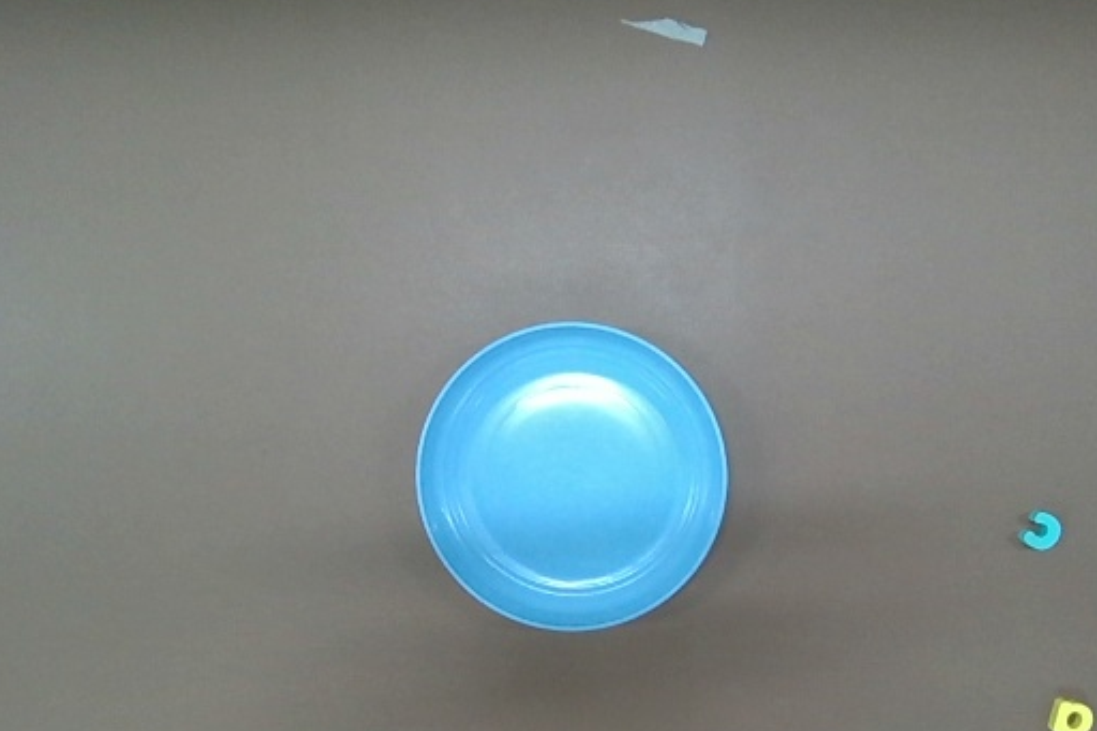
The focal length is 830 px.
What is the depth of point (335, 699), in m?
0.570
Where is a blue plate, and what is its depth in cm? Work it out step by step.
Pixel: (573, 479)
Opposite edges: (416, 476), (727, 476)
Apparent span = 727 - 416 = 311 px
Real span ~ 19.8 cm
Distance from the camera = focal length * real span / apparent span = 830 * 19.8 / 311 = 52.8 cm
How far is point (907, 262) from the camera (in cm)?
53.6
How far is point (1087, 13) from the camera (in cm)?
51.8
